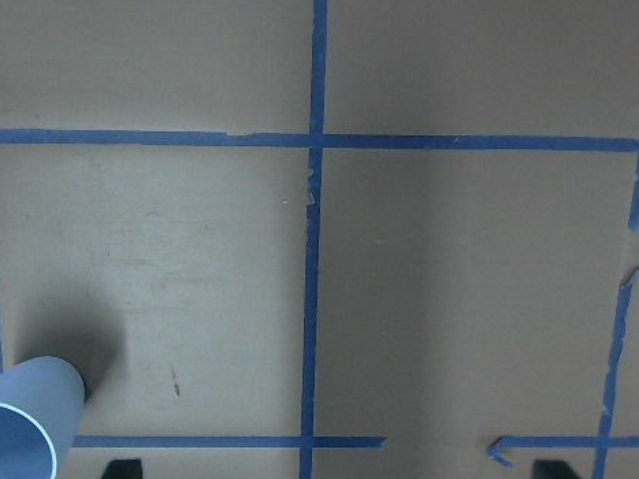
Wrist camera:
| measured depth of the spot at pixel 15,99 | 437 mm |
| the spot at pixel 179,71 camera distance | 442 mm |
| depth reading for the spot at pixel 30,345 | 477 mm |
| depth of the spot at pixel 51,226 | 458 mm |
